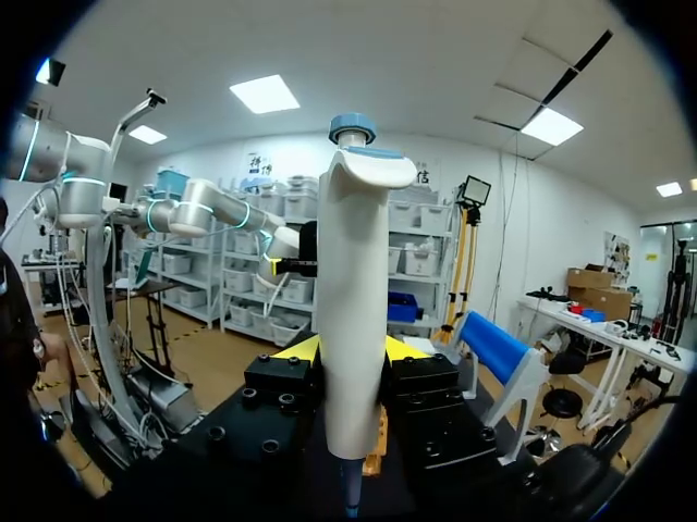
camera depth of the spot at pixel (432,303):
247.0 centimeters
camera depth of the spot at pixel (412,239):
232.8 centimeters
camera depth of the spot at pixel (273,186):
223.1 centimeters
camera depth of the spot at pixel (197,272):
285.0 centimeters
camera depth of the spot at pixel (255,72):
143.7 centimeters
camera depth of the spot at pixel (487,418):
23.6 centimeters
